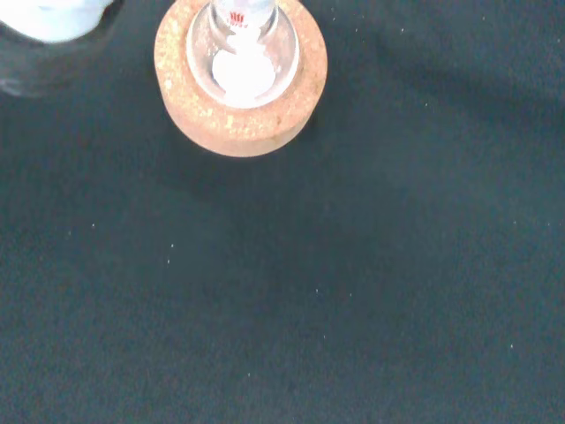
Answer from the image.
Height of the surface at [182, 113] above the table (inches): 1
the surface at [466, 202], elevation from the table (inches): 0
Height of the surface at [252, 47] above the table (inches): 2
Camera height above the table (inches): 10
